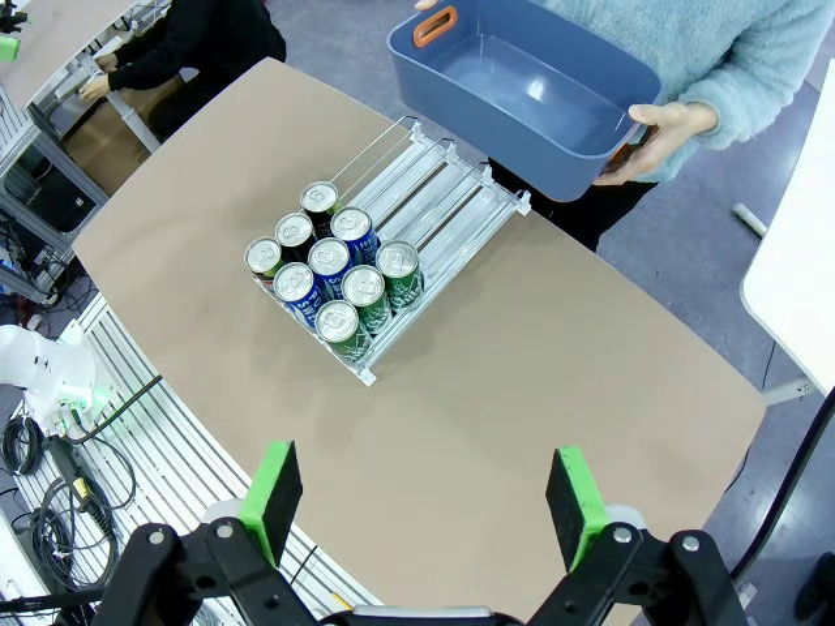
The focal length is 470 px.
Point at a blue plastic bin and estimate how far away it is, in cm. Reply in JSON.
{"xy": [517, 78], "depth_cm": 54.1}
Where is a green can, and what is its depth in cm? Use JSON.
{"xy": [363, 286], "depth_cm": 55.2}
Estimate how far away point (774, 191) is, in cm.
168.8
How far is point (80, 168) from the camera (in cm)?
147.5
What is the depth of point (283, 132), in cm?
81.1
